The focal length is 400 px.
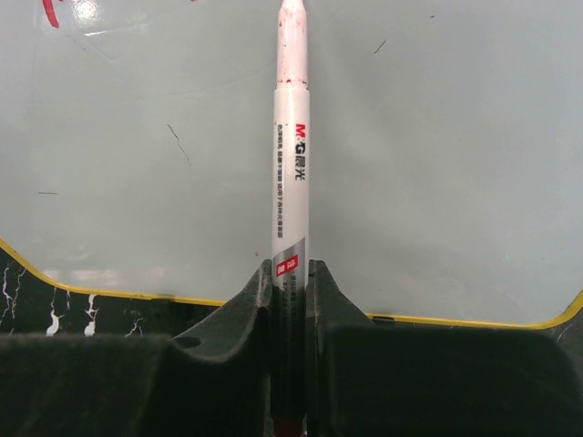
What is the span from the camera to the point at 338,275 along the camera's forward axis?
21.8 centimetres

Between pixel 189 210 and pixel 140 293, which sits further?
pixel 140 293

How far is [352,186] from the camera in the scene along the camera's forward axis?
0.162 metres

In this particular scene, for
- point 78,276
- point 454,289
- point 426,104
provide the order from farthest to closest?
point 78,276 → point 454,289 → point 426,104

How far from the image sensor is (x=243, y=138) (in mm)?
155

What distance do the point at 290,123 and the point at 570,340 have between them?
0.834ft

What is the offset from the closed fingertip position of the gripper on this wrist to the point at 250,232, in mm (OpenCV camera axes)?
(-22, -12, 55)

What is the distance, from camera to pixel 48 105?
16.2 cm

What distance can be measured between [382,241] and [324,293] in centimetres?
9.1

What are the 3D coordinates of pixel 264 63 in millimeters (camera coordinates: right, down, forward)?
(-8, -50, 128)

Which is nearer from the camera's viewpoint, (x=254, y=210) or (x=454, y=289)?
(x=254, y=210)

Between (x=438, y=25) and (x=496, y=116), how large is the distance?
38mm

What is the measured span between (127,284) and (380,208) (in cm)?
19.2

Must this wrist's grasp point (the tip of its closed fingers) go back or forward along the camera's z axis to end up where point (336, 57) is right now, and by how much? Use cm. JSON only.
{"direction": "back", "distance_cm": 3.0}

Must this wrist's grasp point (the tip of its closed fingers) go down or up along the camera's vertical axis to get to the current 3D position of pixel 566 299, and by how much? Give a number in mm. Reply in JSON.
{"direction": "down", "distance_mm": 24}

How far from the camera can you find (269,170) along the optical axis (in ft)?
0.543

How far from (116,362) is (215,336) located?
1.75 inches

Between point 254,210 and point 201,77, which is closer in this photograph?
point 201,77

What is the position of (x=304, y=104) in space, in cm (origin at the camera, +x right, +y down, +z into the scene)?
(0.4, -3.1, 10.7)

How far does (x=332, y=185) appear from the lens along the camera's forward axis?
0.539ft

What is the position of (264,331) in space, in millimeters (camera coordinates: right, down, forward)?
(-5, 23, 79)

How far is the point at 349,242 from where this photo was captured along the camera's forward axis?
0.634 feet

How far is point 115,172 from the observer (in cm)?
18.7

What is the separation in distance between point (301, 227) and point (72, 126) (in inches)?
4.70

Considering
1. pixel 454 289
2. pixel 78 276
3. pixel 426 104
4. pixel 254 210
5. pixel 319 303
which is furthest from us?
pixel 78 276

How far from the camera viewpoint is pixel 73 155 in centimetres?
18.4

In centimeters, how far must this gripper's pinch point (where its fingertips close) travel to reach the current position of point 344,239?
5.0
